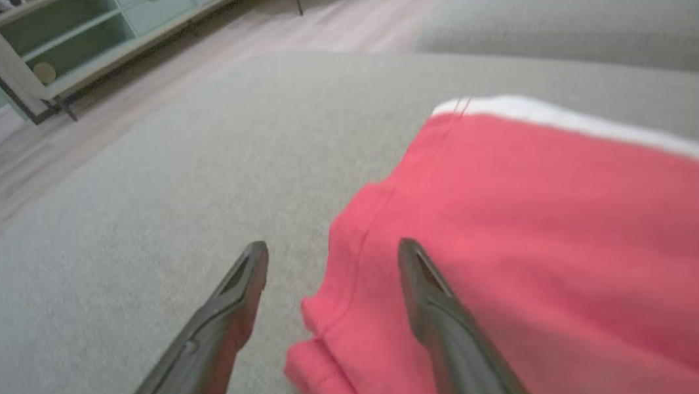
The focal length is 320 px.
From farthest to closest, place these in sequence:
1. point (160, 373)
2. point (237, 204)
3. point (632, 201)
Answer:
point (237, 204) > point (632, 201) > point (160, 373)

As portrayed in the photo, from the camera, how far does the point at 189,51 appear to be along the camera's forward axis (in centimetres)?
195.5

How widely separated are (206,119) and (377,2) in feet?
5.68

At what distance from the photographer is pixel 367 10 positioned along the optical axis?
1.72m

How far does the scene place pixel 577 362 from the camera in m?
0.07

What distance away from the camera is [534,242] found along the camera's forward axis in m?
0.10

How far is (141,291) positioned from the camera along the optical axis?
19.4 cm

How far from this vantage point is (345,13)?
175.7 cm

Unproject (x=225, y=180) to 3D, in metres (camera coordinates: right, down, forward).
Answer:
(-0.098, -0.013, 0.252)

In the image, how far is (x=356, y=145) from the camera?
24.2 centimetres

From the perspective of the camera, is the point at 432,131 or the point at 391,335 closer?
the point at 391,335

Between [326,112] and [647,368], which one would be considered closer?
[647,368]

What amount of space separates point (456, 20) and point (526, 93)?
298 millimetres

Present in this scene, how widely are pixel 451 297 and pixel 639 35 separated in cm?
46.0

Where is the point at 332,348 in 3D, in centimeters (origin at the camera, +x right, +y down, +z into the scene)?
(-0.6, 5.4, 11.2)

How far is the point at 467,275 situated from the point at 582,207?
0.04m

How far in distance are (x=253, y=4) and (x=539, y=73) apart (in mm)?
2637

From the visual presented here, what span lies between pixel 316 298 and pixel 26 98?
2.35 m

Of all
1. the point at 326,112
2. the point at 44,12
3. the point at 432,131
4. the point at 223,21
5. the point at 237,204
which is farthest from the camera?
the point at 223,21

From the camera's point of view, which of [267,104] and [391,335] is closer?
[391,335]

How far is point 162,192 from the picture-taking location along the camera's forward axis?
264 mm

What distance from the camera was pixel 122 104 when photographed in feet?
5.17

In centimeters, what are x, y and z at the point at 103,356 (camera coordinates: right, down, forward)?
(-14.5, 9.3, 17.1)
